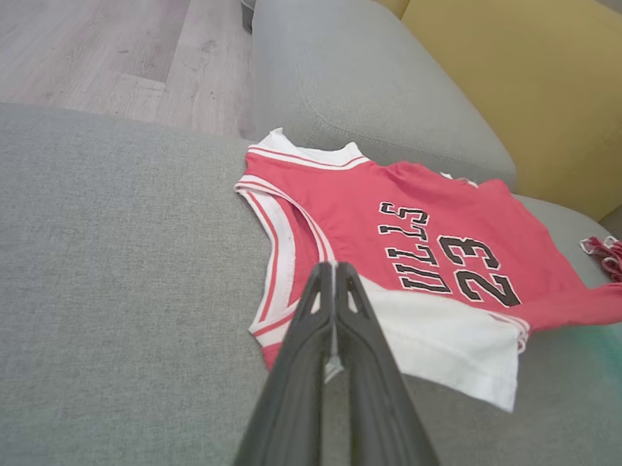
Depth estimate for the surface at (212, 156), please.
I'd estimate 342 millimeters.
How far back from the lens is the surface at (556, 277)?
Roughly 360 millimeters from the viewpoint.
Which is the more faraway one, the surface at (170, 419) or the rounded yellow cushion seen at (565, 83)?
The rounded yellow cushion seen at (565, 83).
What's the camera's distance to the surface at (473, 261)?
333 millimeters, roughly.
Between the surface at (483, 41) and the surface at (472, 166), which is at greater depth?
I think the surface at (483, 41).
